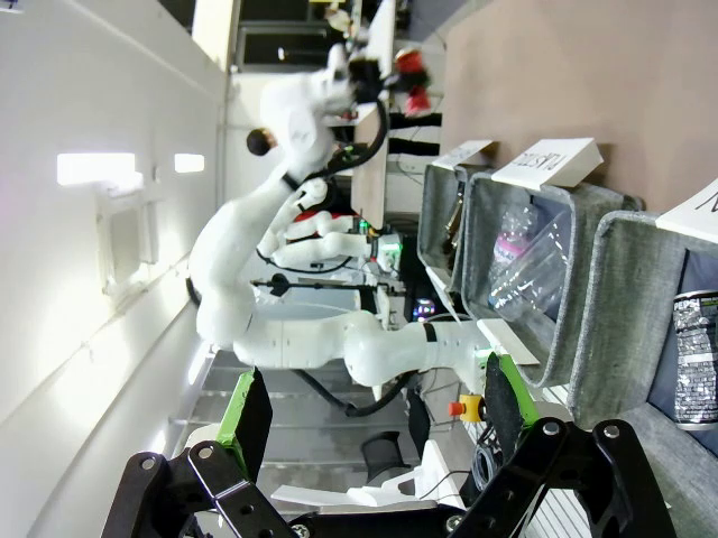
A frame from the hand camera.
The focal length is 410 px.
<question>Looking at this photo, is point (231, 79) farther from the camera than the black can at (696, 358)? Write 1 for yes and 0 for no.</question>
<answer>1</answer>
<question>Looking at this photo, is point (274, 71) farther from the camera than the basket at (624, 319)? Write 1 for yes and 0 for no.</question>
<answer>1</answer>
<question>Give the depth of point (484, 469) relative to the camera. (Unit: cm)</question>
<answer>Approximately 92.8 cm</answer>
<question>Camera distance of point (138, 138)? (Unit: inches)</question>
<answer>Approximately 110.1 in</answer>
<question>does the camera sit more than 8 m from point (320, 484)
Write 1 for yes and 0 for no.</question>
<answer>0</answer>
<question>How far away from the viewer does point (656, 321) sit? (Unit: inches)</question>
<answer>Approximately 12.6 in</answer>
